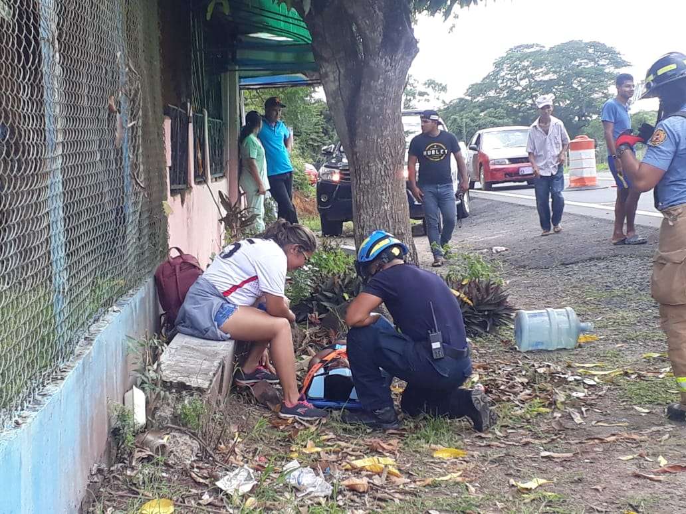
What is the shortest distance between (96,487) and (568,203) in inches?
503

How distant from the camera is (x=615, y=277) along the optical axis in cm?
806

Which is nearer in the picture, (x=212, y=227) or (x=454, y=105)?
(x=212, y=227)

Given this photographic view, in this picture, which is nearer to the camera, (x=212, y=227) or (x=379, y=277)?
(x=379, y=277)

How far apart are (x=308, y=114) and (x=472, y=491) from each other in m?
20.5

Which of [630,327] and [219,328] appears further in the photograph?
[630,327]

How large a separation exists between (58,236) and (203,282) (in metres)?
1.81

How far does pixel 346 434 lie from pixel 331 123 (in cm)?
2945

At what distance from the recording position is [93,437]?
132 inches

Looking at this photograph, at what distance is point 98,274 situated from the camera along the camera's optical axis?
3.79 meters

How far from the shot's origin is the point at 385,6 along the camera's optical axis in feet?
20.9

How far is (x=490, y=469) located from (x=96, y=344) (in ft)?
6.62

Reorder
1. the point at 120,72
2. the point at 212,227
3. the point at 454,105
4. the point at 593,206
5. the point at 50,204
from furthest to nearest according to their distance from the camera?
1. the point at 454,105
2. the point at 593,206
3. the point at 212,227
4. the point at 120,72
5. the point at 50,204

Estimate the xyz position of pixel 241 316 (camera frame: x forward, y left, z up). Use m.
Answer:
(4.82, 0.62, -0.36)

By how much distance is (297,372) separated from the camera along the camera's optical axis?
5.68 metres

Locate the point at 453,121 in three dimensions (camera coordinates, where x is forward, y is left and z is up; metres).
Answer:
(57.28, -8.03, 9.81)

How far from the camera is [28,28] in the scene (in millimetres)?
2984

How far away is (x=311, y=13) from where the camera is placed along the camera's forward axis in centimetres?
652

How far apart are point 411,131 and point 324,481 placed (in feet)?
36.7

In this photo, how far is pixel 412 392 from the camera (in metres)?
4.86

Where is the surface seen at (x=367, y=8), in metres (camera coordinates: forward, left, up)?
(6.27, -0.19, 1.98)

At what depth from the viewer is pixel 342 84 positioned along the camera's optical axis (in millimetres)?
6656

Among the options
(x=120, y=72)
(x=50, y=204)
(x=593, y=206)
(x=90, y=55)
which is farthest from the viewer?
(x=593, y=206)
